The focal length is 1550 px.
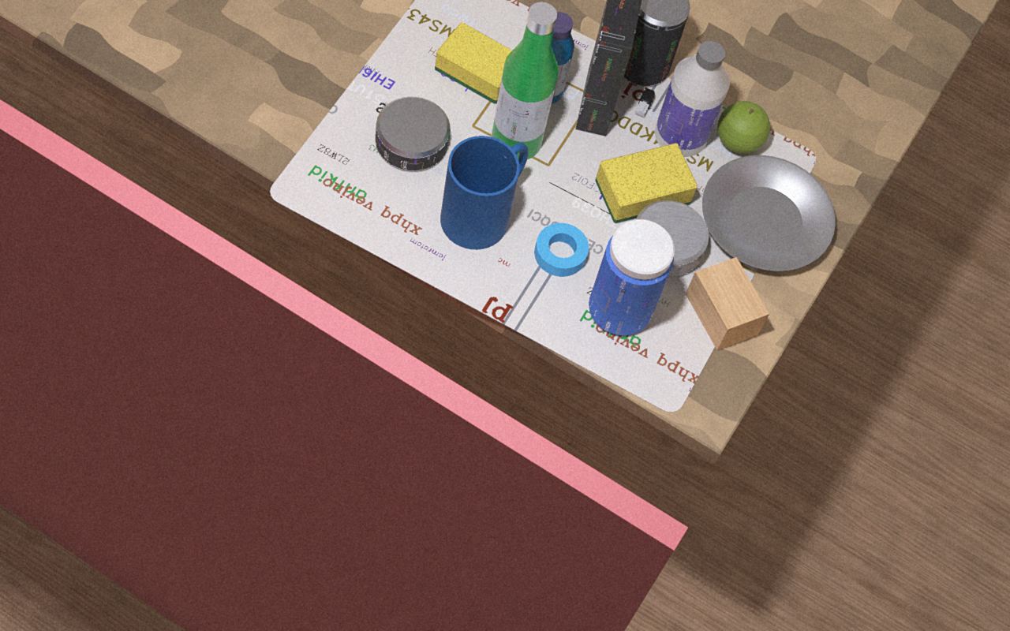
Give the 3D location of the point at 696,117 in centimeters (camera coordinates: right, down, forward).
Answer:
(21.7, -22.5, 176.2)

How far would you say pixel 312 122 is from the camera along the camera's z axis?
1.797 m

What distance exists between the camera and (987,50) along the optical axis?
2.781m

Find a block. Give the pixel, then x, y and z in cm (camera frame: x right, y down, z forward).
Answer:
(727, 303), at (24.1, -1.3, 168.5)

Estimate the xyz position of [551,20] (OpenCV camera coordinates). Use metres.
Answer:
(0.048, -0.307, 1.612)

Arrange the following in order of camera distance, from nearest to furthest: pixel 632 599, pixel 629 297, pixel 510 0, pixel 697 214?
pixel 632 599 < pixel 629 297 < pixel 697 214 < pixel 510 0

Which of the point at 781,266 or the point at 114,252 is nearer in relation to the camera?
the point at 114,252

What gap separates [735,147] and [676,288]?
0.195 m

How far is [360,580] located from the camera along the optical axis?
1.503 meters

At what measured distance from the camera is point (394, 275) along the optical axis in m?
2.426

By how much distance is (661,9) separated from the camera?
5.830 ft

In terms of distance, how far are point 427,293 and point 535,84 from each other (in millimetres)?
787

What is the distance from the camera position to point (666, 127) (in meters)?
1.804

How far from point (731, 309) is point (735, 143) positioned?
9.19 inches

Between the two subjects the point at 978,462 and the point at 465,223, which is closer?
the point at 465,223

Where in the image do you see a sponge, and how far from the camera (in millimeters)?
(473,61), 1820 millimeters

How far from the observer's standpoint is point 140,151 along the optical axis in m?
2.481

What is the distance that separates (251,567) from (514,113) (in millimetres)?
577

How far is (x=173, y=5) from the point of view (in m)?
1.854
